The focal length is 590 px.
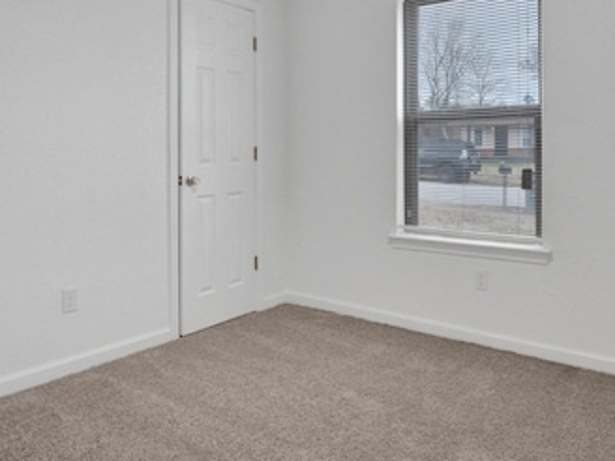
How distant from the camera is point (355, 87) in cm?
394

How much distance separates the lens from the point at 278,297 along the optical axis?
14.7 feet

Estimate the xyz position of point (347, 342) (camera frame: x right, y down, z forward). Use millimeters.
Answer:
(256, 669, 3653)

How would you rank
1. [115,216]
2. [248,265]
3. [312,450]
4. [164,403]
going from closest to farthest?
1. [312,450]
2. [164,403]
3. [115,216]
4. [248,265]

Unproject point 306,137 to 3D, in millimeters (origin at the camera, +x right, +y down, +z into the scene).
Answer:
(0, -691, 4271)

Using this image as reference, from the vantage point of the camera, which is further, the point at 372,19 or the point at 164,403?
the point at 372,19

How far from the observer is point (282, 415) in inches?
107

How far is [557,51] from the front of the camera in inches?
120

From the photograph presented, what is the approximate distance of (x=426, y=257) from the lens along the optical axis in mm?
3740

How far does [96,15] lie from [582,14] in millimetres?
2621

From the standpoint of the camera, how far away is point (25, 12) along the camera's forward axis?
114 inches

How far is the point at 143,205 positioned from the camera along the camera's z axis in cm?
353

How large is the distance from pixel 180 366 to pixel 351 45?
2.31 metres

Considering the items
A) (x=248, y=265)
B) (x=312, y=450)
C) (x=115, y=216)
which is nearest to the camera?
(x=312, y=450)

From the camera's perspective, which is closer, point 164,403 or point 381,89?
point 164,403

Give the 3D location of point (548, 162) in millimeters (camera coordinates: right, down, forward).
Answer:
(1347, -384, 3154)

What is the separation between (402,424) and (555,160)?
5.37ft

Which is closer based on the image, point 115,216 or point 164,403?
point 164,403

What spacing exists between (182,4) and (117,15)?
47 centimetres

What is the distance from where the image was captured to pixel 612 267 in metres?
2.99

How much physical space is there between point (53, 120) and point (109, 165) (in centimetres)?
39

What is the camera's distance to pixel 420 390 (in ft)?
9.64

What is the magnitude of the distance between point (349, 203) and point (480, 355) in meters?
1.34
